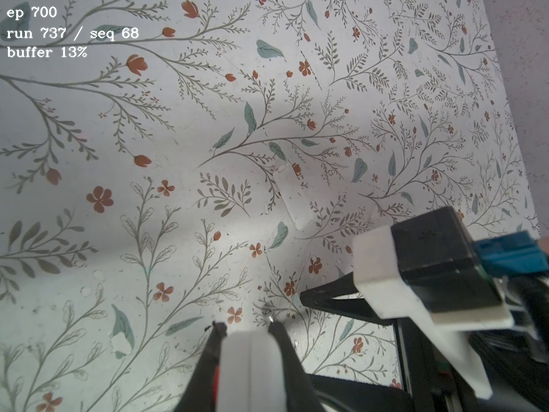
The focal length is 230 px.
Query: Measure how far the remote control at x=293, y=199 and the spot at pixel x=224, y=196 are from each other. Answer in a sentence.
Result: A string stretched from the remote control at x=293, y=199 to the spot at pixel x=224, y=196 would measure 0.068 m.
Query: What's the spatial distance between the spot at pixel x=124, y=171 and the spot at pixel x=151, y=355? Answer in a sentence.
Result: The 3D distance between the spot at pixel x=124, y=171 and the spot at pixel x=151, y=355 comes to 0.130 m.
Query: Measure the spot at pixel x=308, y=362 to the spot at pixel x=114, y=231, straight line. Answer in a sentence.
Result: The segment joining the spot at pixel x=308, y=362 and the spot at pixel x=114, y=231 has a length of 0.204 m.
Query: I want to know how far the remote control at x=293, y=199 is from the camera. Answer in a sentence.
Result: From the look of it, the remote control at x=293, y=199 is 0.227 m from the camera.
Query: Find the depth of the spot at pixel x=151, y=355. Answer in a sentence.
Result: The distance between the lens and the spot at pixel x=151, y=355 is 0.162 m.
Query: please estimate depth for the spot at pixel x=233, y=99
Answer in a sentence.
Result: The camera sees the spot at pixel x=233, y=99 at a depth of 0.214 m.
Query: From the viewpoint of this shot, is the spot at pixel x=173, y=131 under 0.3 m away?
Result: yes
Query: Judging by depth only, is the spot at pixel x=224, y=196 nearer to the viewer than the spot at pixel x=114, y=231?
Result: no
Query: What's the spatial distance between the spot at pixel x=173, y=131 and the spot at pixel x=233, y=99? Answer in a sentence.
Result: The spot at pixel x=173, y=131 and the spot at pixel x=233, y=99 are 0.066 m apart.
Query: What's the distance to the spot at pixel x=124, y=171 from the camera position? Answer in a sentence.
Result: In camera coordinates, the spot at pixel x=124, y=171 has a depth of 0.164 m.
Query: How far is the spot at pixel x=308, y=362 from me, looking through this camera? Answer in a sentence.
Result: The spot at pixel x=308, y=362 appears at a camera distance of 0.227 m.
